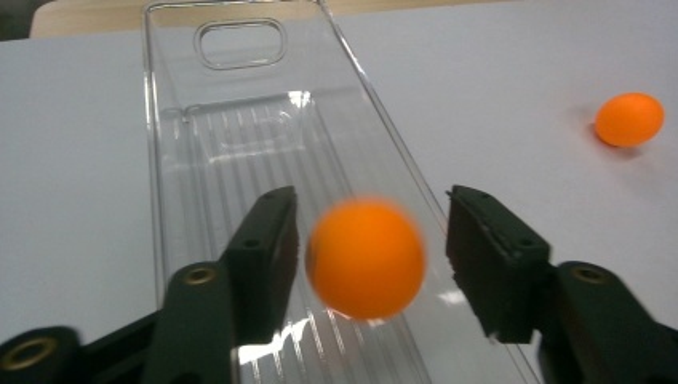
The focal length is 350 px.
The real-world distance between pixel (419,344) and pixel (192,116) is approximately 20 cm.
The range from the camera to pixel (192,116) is 24 cm.
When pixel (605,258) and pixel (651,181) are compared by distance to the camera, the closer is pixel (605,258).
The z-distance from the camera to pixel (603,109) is 26 cm.
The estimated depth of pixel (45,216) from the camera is 19 cm.
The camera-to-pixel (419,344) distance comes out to 17 cm.
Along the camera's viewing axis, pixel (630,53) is 35 cm out.
